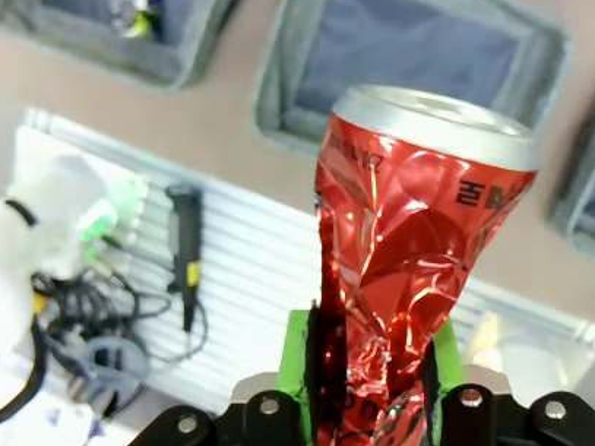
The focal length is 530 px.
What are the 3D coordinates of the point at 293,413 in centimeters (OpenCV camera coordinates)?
(-0.1, 4.0, 10.9)

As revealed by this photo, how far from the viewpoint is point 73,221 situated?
2.481 ft

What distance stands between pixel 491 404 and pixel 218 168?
1.895 feet

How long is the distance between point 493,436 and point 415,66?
525 millimetres

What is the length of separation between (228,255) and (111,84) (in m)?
0.344

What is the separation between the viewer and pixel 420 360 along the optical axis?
12.4 cm

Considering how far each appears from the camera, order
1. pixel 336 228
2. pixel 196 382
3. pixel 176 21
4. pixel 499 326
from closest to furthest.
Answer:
pixel 336 228
pixel 176 21
pixel 499 326
pixel 196 382

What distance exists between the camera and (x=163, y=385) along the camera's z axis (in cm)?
99.4

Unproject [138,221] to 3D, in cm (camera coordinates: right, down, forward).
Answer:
(-25.9, -0.1, 85.0)

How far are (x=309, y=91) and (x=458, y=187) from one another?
510 mm

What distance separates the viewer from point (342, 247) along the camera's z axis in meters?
0.122

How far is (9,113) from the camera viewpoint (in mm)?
1645

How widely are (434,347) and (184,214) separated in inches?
28.27

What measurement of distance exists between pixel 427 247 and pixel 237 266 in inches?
30.50

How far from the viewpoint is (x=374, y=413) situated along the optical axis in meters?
0.131

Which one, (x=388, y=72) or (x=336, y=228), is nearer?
(x=336, y=228)

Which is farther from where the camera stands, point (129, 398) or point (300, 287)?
point (129, 398)

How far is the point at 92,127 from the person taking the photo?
0.657 meters

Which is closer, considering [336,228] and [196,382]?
[336,228]

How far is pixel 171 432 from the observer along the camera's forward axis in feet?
0.334

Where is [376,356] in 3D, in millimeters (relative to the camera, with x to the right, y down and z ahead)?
(18, 31, 124)

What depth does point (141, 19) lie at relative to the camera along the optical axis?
0.554 m

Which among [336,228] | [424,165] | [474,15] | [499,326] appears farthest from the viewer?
[499,326]
